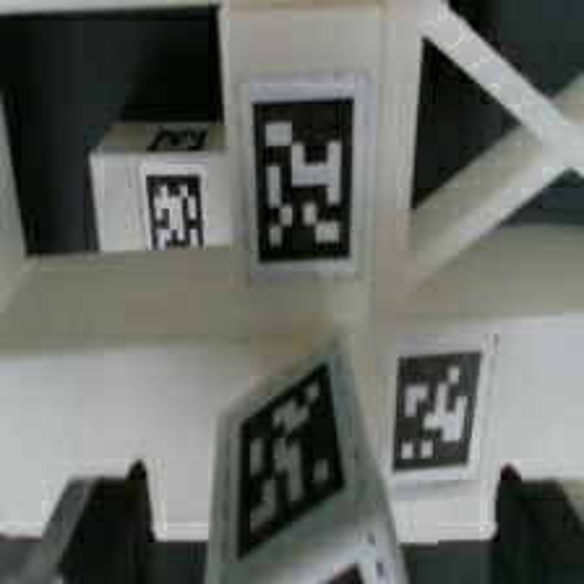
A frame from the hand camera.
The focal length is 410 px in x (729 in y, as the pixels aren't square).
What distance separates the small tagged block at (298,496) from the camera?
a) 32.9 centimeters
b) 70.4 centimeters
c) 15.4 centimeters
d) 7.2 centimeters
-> d
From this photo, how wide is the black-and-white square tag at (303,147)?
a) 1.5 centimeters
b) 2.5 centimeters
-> b
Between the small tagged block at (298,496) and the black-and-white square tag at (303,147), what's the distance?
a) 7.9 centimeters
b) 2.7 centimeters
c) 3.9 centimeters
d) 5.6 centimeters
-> c
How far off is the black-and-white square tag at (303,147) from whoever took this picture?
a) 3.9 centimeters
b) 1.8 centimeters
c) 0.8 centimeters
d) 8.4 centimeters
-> d
